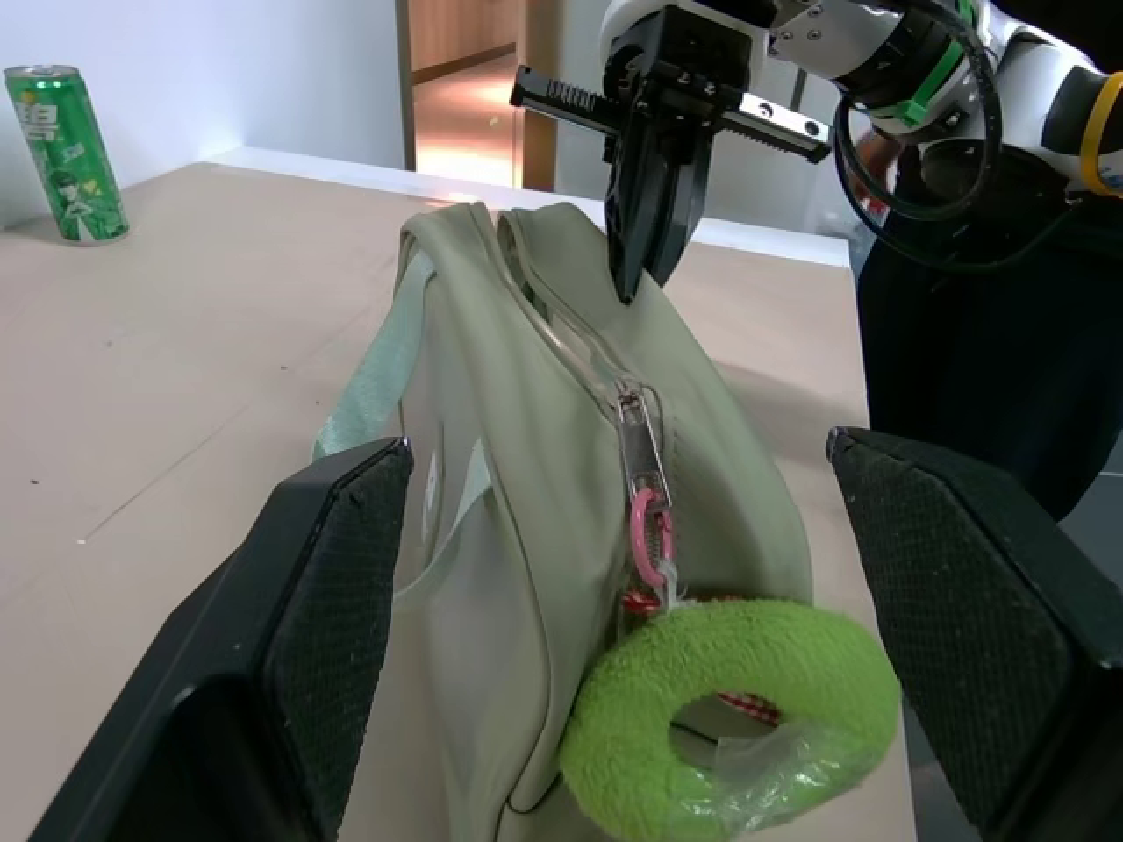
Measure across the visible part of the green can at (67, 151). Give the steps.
True size ~ 5.4 cm
Endpoints: (35, 163), (101, 140)
Size in pixels = sqrt((101 - 35)**2 + (163 - 140)**2) = 70 px
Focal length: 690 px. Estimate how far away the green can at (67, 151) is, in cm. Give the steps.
Distance = focal length * true size / size in pixels = 690 * 5.4 / 70 = 53.2 cm
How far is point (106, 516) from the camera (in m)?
0.34
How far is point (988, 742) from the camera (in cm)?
6.6
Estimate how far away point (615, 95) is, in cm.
29.3
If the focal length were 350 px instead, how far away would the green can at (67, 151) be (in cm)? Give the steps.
Distance = focal length * true size / size in pixels = 350 * 5.4 / 70 = 27.0 cm
